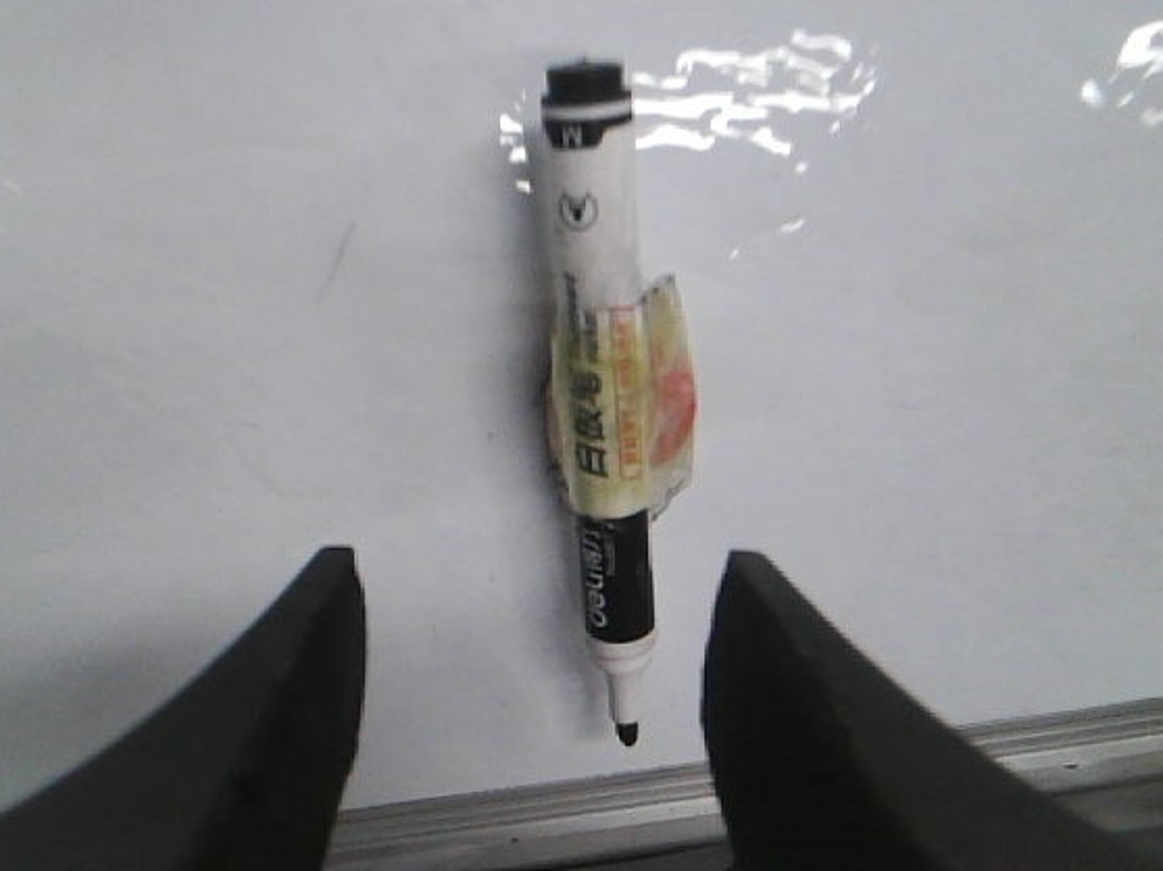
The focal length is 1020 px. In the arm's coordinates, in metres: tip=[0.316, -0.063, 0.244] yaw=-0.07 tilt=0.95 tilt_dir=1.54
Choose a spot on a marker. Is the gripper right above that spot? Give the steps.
Marker: at (599, 371)
Where the gripper would land: (540, 821)
Offset right in the picture ≈ 0.010 m
Offset up in the picture ≈ 0.057 m
Picture right, in the arm's axes = (cos(yaw), sin(yaw)) = (cos(-0.07), sin(-0.07)) = (0.998, -0.070)
Picture up, in the arm's axes = (-sin(yaw), cos(yaw)) = (0.070, 0.998)
Move = offset right × picture right + offset up × picture up = 0.010 × (0.998, -0.070) + 0.057 × (0.070, 0.998) = (0.014, 0.056) m
Target = tip + move = (0.316, -0.063) + (0.014, 0.056) = (0.330, -0.007) m
Distance to move = √(0.014² + 0.056²) = 0.058 m
Lined up (within 0.02 m)? 0.058 ≥ 0.02, so no
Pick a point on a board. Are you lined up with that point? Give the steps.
Board: at (182, 290)
Where the gripper would land: (540, 821)
Offset right in the picture ≈ -0.069 m
Offset up in the picture ≈ 0.077 m
Picture right, in the arm's axes = (cos(yaw), sin(yaw)) = (cos(-0.07), sin(-0.07)) = (0.998, -0.070)
Picture up, in the arm's axes = (-sin(yaw), cos(yaw)) = (0.070, 0.998)
Move = offset right × picture right + offset up × picture up = -0.069 × (0.998, -0.070) + 0.077 × (0.070, 0.998) = (-0.063, 0.082) m
Target = tip + move = (0.316, -0.063) + (-0.063, 0.082) = (0.253, 0.019) m
Distance to move = √((-0.063)² + 0.082²) = 0.103 m
Lined up (within 0.02 m)? 0.103 ≥ 0.02, so no
